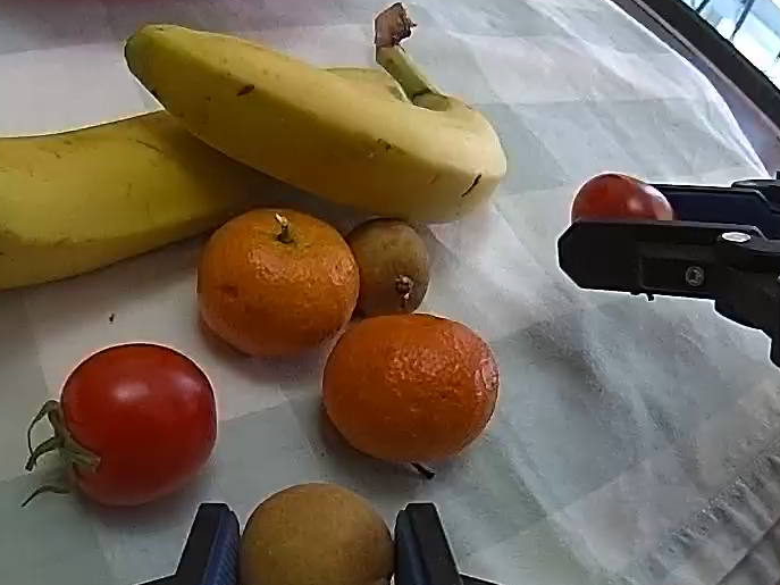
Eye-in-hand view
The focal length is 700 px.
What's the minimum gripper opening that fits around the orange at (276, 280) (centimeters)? Best guess: 4cm.
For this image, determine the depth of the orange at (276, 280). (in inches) Maybe 6in.
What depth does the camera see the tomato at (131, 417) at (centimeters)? That's 12cm.
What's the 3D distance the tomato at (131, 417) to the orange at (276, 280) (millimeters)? ~48mm
